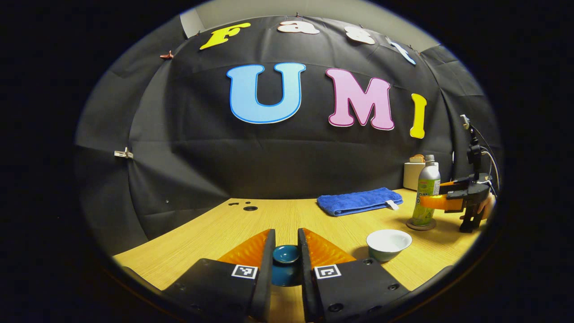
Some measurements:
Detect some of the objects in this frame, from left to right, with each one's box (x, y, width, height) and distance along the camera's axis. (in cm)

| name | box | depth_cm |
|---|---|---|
| blue letter U | [227, 62, 79, 61] | 50.4 |
| blue towel | [317, 188, 86, 28] | 45.6 |
| pink letter M | [326, 68, 68, 62] | 50.1 |

